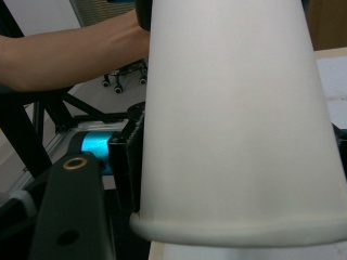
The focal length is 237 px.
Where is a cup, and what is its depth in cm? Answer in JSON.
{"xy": [234, 119], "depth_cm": 7.2}
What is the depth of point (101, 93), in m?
2.030
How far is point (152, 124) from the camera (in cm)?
7.7
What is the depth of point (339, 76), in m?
0.390
